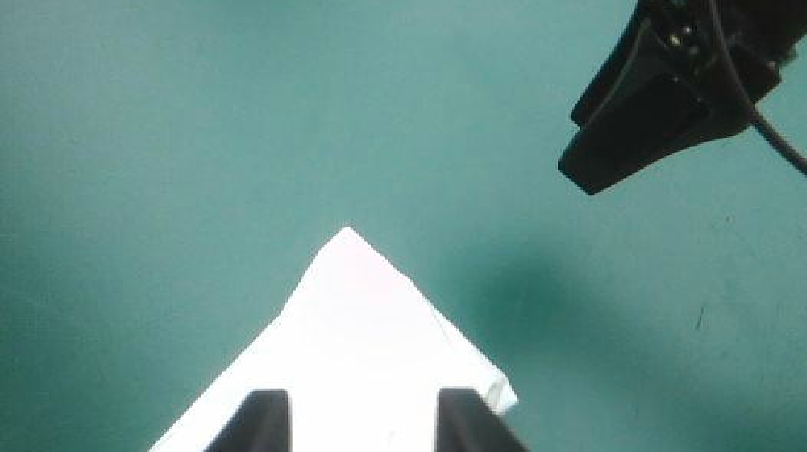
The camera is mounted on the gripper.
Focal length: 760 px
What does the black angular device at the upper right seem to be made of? Hard black plastic
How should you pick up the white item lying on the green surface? Pinch it gently by an edge or corner and lift it slowly, since it looks thin and flexible.
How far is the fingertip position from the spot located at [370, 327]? 0.340 m
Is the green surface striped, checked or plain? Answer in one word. Plain
